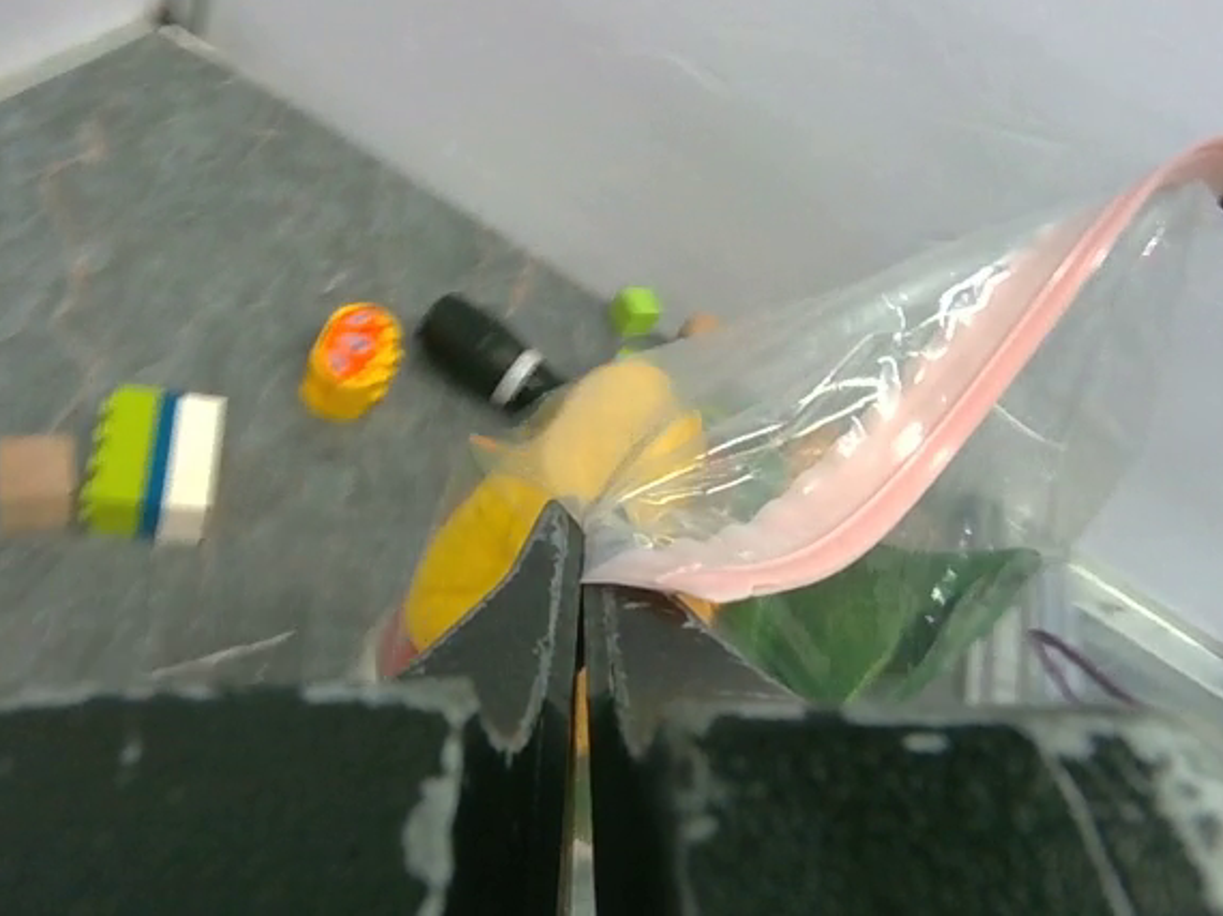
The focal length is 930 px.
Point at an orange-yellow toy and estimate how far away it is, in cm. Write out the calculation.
Position in the image: (357, 352)
Edges: (326, 416), (381, 307)
Size in the image = √((381 - 326)² + (416 - 307)²) = 122 px
Real size ≈ 7.1 cm
Depth = focal length × real size / size in the image = 930 × 7.1 / 122 = 54.1 cm
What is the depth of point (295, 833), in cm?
3.0
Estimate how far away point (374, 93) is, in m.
0.694
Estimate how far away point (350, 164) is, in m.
0.658
